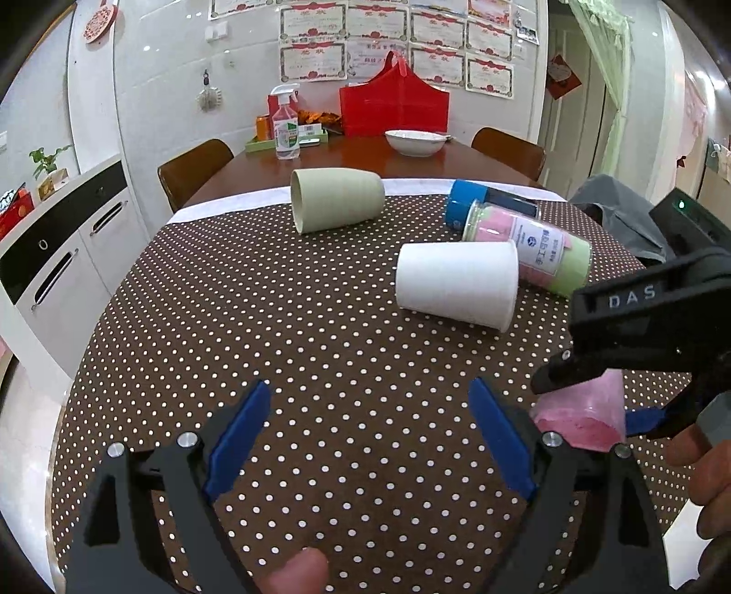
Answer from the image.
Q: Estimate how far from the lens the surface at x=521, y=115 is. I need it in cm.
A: 106.7 centimeters
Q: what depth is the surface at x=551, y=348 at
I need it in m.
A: 0.205 meters
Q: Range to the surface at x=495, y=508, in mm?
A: 119 millimeters
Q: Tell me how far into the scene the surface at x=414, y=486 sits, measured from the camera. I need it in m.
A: 0.134 meters
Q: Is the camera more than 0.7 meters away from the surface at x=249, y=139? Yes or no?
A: Yes
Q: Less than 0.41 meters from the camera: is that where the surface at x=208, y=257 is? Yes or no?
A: Yes
